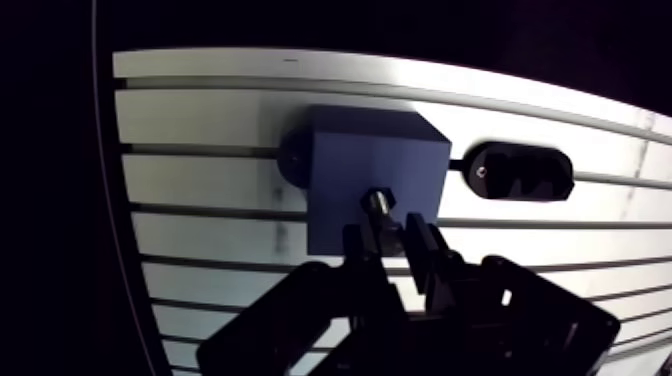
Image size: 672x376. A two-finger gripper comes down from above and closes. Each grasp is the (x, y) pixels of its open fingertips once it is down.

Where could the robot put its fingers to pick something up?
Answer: [[525, 202], [527, 137]]

